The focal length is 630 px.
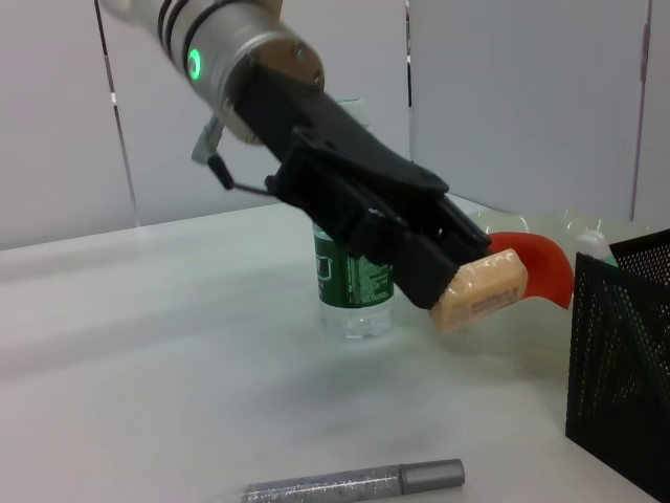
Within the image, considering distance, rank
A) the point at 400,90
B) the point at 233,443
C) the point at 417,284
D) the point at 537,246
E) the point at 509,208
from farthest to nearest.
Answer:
the point at 400,90 → the point at 509,208 → the point at 537,246 → the point at 233,443 → the point at 417,284

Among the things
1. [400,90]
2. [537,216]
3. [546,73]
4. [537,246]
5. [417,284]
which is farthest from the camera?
[400,90]

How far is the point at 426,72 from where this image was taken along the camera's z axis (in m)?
0.881

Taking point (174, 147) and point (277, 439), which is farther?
point (174, 147)

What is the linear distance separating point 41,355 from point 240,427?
8.12 inches

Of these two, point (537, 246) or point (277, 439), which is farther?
point (537, 246)

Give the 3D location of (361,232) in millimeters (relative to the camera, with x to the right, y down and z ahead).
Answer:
(9, -9, 275)

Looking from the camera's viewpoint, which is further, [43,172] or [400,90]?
[400,90]

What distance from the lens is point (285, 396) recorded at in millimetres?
422

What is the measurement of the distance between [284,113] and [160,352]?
25.5 centimetres

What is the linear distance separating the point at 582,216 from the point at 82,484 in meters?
0.449

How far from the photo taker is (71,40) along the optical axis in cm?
76.0

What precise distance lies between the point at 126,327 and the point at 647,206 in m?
0.482

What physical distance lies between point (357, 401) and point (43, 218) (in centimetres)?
57.4

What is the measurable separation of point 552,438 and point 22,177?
694mm

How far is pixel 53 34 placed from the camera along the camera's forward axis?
75.1cm

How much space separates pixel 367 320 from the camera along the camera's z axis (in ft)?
1.587

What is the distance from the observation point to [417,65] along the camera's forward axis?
0.896 metres

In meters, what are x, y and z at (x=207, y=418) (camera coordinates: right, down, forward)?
(-0.085, 0.105, 0.404)

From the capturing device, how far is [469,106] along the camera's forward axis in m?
0.807

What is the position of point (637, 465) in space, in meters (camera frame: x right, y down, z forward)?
(0.146, 0.106, 0.317)

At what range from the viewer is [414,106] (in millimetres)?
929

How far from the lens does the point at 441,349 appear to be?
0.469m
